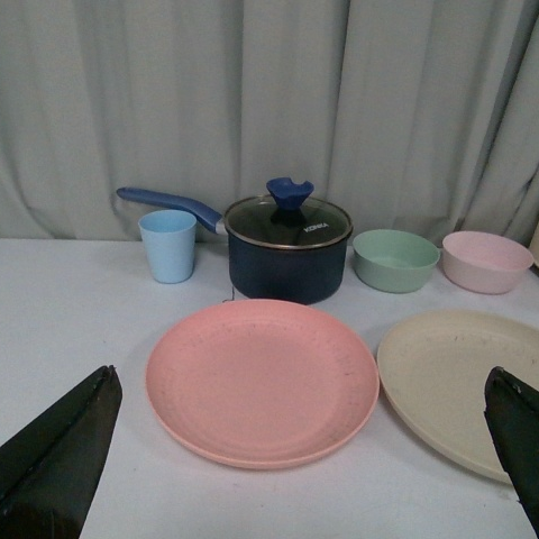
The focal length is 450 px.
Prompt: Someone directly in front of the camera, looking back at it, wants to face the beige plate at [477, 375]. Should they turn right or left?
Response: left

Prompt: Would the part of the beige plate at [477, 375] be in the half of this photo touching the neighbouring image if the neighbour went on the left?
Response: no

